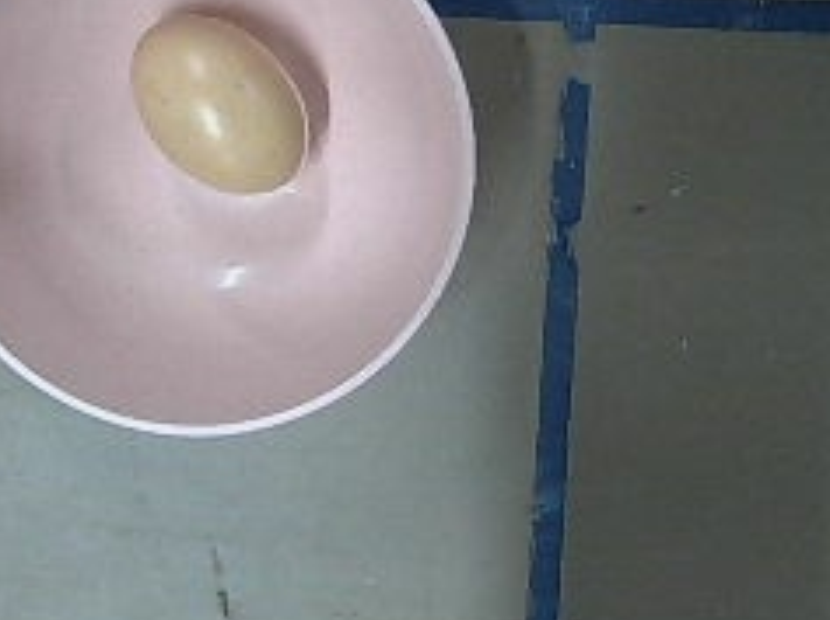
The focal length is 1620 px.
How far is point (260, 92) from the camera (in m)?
0.454
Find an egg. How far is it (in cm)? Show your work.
Position in the image: (222, 110)
Opposite edges: (159, 22), (277, 187)
Apparent size = √((277 - 159)² + (187 - 22)²) = 203 px
Real size ≈ 5.7 cm
Depth = focal length · real size / apparent size = 1620 · 5.7 / 203 = 45.5 cm
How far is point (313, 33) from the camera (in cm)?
47.7
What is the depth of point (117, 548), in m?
0.517
